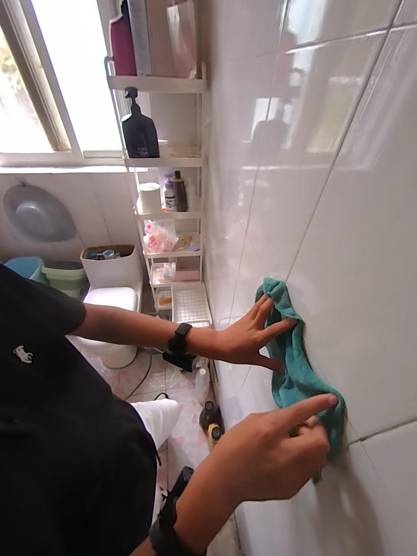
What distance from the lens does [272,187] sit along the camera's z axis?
1.01 m

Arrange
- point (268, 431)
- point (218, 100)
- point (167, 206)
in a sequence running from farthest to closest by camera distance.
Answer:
point (167, 206) → point (218, 100) → point (268, 431)

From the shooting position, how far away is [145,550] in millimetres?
245

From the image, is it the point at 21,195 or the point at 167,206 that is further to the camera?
the point at 21,195

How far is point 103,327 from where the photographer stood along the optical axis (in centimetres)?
38.2

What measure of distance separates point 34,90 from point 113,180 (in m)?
0.51

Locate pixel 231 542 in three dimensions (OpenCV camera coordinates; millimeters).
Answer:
(95, 1119, 883)

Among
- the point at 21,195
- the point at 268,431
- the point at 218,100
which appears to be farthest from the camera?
the point at 21,195

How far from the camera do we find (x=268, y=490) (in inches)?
9.11

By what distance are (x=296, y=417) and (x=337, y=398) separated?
5.0 centimetres

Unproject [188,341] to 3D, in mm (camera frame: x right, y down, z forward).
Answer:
(-38, 119, 393)

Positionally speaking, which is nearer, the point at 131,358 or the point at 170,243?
the point at 170,243

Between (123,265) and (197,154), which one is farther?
(123,265)

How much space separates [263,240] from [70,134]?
1245 mm

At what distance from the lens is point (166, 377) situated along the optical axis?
4.514 ft

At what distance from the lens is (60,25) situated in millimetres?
1062

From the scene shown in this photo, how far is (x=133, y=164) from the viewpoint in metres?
0.83

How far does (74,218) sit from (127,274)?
51.6cm

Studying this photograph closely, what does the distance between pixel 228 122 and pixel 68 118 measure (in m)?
0.93

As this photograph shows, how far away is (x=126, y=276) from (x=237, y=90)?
1.16m

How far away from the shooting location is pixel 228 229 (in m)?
1.23

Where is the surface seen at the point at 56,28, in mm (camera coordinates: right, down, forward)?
(-786, -1292, 1078)

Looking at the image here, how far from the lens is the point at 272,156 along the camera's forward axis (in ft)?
3.00
